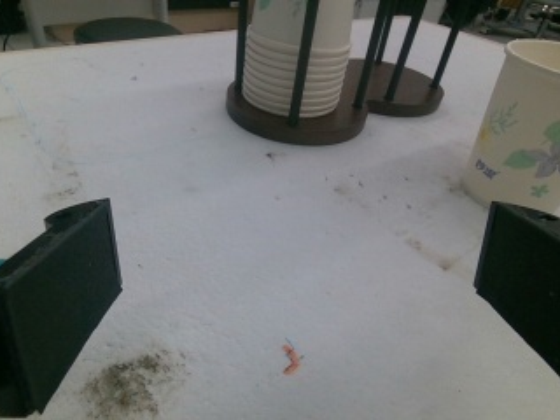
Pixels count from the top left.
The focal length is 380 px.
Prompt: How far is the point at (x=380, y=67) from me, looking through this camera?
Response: 14.7in from the camera.

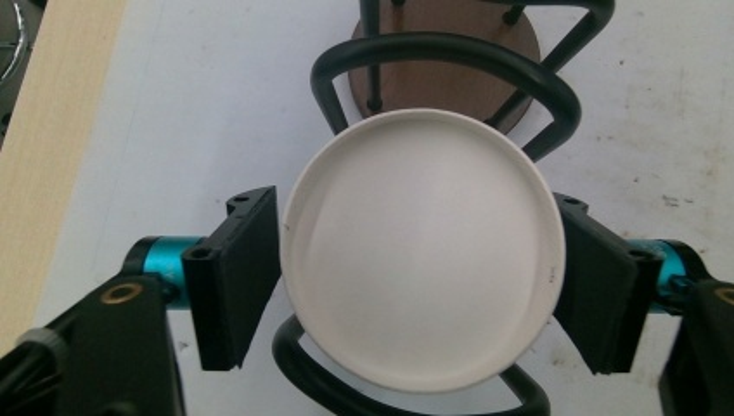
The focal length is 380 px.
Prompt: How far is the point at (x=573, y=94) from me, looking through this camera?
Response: 3.4in from the camera.

